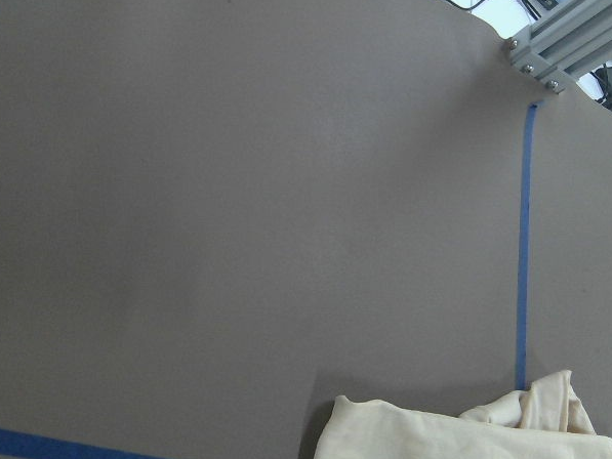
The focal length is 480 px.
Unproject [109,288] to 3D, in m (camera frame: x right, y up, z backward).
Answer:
(-0.101, -0.030, -0.245)

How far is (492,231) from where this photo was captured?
37.8 cm

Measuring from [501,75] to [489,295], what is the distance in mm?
213

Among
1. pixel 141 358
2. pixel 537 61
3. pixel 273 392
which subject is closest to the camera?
pixel 141 358

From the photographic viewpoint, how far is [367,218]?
328 mm

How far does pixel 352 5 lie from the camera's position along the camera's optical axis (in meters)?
0.378

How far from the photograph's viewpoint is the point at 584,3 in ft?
1.220

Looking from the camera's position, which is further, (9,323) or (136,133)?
(136,133)

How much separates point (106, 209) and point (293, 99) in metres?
0.145

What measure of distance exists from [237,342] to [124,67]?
173 millimetres

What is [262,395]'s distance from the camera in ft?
0.863

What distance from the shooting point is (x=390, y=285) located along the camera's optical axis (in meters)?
0.320

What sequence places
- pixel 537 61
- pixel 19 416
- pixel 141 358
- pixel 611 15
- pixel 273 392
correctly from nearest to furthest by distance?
1. pixel 19 416
2. pixel 141 358
3. pixel 273 392
4. pixel 611 15
5. pixel 537 61

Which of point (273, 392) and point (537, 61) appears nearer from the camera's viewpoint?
point (273, 392)

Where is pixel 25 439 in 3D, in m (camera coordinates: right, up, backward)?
(-0.125, -0.094, -0.212)

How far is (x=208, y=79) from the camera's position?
304 millimetres

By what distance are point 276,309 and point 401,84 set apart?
21.1 cm

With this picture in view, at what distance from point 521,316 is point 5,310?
13.35 inches

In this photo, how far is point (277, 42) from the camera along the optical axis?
0.336 meters

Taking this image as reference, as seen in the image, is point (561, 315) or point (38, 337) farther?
point (561, 315)

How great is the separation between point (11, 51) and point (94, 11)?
5.4 centimetres

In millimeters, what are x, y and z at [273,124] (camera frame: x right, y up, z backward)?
(-22, 69, -316)

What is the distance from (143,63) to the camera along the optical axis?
0.288m
